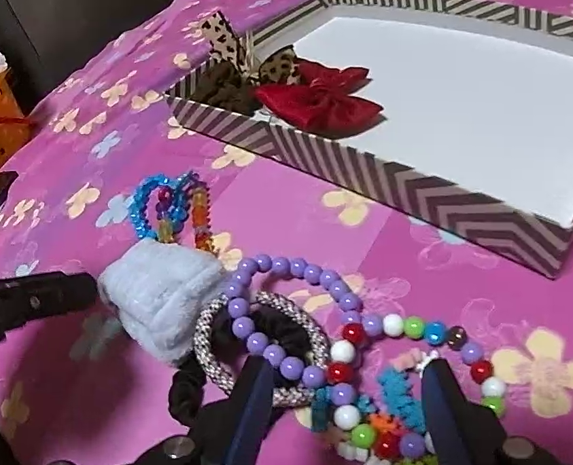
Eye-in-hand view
Estimate the depth separation of the spot at pixel <58, 137> relative to the red bow seen at <319, 100>. Use millimetres. No need to be exact. Answer: 195 mm.
Distance of the striped tray seen at <417, 186> from the lens? Use millimetres. No need to be exact. Answer: 184 mm.
quick q: the spot at pixel <243, 104> under 500 mm from the cam? Answer: Yes.
As seen in the photo, which lies farther from the camera: the spot at pixel <540, 39> or the spot at pixel <509, 162>? Answer: The spot at pixel <540, 39>.
Is the spot at pixel <391, 20> out past 200 mm from the camera? Answer: Yes.
What's the range from the camera to the spot at pixel <493, 156>? Use millimetres. No need to be exact. Answer: 217 mm.
How far does the spot at pixel <361, 445> lie from the point of view of this shot? Use millimetres. No need to be exact. Answer: 132 mm.
How far apart are the striped tray seen at <417, 186> and the red bow seen at <319, 100> in real space, point to point? Use millimetres. No need to be exact. Answer: 117 mm.
